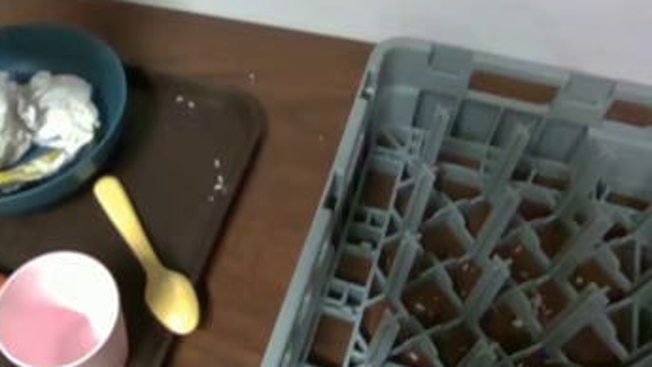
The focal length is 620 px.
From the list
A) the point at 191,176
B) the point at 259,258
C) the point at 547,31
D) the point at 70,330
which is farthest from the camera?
the point at 547,31

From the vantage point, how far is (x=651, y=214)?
481mm

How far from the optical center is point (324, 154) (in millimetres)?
531

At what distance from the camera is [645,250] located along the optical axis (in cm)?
48.1

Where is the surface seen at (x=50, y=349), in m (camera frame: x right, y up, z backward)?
(-0.179, -0.108, -0.372)

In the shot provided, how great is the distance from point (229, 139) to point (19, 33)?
218mm

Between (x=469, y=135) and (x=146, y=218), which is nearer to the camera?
(x=146, y=218)

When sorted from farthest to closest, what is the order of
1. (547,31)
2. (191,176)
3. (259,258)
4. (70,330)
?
1. (547,31)
2. (191,176)
3. (259,258)
4. (70,330)

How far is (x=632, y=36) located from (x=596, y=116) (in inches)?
4.70

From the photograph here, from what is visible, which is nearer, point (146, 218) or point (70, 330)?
point (70, 330)

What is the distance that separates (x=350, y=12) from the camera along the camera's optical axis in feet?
1.921

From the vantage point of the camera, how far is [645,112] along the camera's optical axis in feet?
1.637

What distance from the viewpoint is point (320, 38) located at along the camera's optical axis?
24.04 inches

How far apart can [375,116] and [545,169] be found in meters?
0.141

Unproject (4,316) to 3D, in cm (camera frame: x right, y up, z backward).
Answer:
(-19.4, -8.1, -34.4)

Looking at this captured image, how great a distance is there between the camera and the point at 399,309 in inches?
17.37

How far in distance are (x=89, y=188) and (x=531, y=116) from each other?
0.354 m

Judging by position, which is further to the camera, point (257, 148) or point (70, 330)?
point (257, 148)

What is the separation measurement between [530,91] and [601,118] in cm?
5.3

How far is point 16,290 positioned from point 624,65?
1.716ft

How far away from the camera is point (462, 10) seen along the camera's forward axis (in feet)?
1.843

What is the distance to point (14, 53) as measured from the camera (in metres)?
0.530

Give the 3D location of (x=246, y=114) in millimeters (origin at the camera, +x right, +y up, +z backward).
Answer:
(-72, 61, -544)
